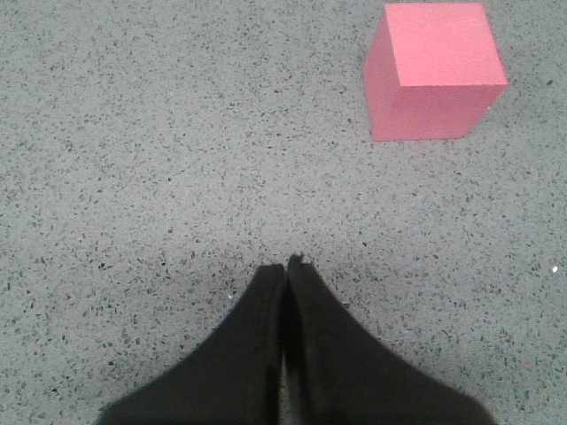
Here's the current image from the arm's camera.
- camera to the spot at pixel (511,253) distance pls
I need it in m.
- 0.255 metres
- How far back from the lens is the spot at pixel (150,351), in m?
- 0.225 metres
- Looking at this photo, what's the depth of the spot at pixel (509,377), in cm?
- 22.8 centimetres
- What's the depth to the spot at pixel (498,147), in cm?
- 28.4 centimetres
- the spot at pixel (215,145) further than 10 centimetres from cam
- Yep
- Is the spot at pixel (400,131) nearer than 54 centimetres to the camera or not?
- Yep
